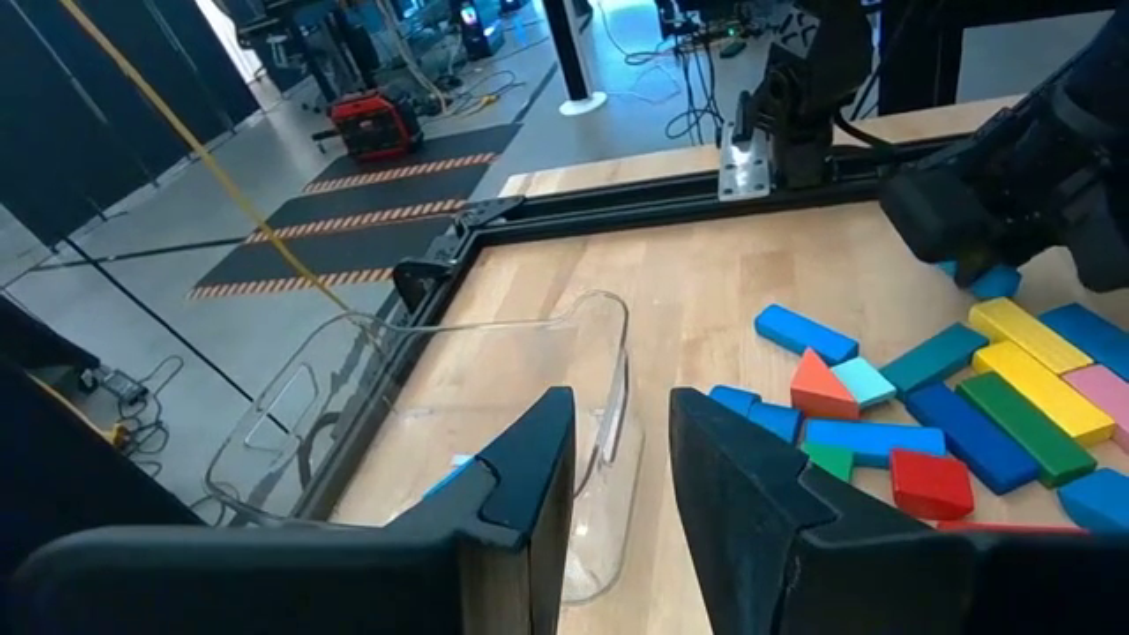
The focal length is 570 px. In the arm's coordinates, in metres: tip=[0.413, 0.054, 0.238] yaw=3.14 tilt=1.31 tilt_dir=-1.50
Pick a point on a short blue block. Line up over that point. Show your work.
Short blue block: at (782, 325)
Spot straight below the gripper: below the image
Gap right in the image ≈ 0.099 m
Gap up in the image ≈ 0.271 m
Image right, in the arm's axes = (cos(yaw), sin(yaw)) = (cos(3.14), sin(3.14)) = (-1.000, 0.002)
Image up, in the arm's axes = (-sin(yaw), cos(yaw)) = (-0.002, -1.000)
Move = gap right * image right + gap up * image up = 0.099 * (-1.000, 0.002) + 0.271 * (-0.002, -1.000) = (-0.100, -0.271) m
Target = tip + move = (0.413, 0.054) + (-0.100, -0.271) = (0.313, -0.217) m
Length of the move = sqrt((-0.100)^2 + (-0.271)^2) = 0.289 m
Already lined up (within 0.02 m)? 0.289 >= 0.02, so no
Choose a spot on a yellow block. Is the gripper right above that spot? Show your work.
Yellow block: at (1001, 320)
Spot straight below the gripper: below the image
Gap right in the image ≈ 0.229 m
Gap up in the image ≈ 0.228 m
Image right, in the arm's axes = (cos(yaw), sin(yaw)) = (cos(3.14), sin(3.14)) = (-1.000, 0.002)
Image up, in the arm's axes = (-sin(yaw), cos(yaw)) = (-0.002, -1.000)
Move = gap right * image right + gap up * image up = 0.229 * (-1.000, 0.002) + 0.228 * (-0.002, -1.000) = (-0.229, -0.228) m
Target = tip + move = (0.413, 0.054) + (-0.229, -0.228) = (0.184, -0.174) m
Length of the move = sqrt((-0.229)^2 + (-0.228)^2) = 0.323 m
Lined up (within 0.02 m)? 0.323 >= 0.02, so no
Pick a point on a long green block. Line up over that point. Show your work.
Long green block: at (1064, 461)
Spot straight below the gripper: below the image
Gap right in the image ≈ 0.199 m
Gap up in the image ≈ 0.122 m
Image right, in the arm's axes = (cos(yaw), sin(yaw)) = (cos(3.14), sin(3.14)) = (-1.000, 0.002)
Image up, in the arm's axes = (-sin(yaw), cos(yaw)) = (-0.002, -1.000)
Move = gap right * image right + gap up * image up = 0.199 * (-1.000, 0.002) + 0.122 * (-0.002, -1.000) = (-0.199, -0.122) m
Target = tip + move = (0.413, 0.054) + (-0.199, -0.122) = (0.214, -0.068) m
Length of the move = sqrt((-0.199)^2 + (-0.122)^2) = 0.233 m
Already lined up (within 0.02 m)? 0.233 >= 0.02, so no
